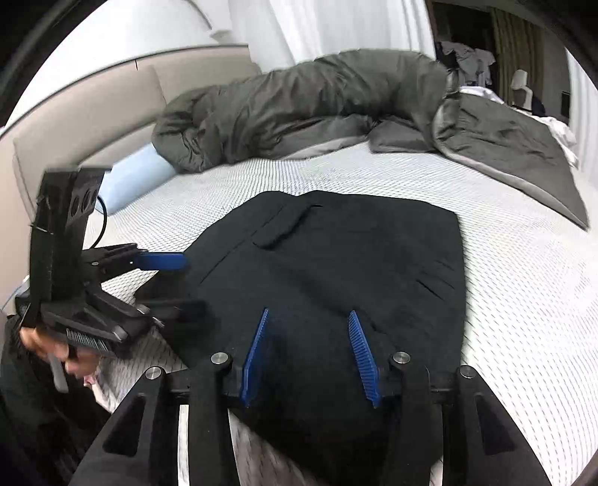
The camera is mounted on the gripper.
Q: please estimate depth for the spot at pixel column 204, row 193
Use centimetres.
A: The depth is 47.9 centimetres.
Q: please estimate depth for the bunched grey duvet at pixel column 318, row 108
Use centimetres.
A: The depth is 55.2 centimetres.
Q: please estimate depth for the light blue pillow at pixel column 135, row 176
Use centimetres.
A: The depth is 56.3 centimetres.
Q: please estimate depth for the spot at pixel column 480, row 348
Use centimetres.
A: The depth is 13.4 centimetres.
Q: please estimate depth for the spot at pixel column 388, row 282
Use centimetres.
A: The depth is 18.2 centimetres.
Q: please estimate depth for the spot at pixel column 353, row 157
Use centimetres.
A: The depth is 51.0 centimetres.
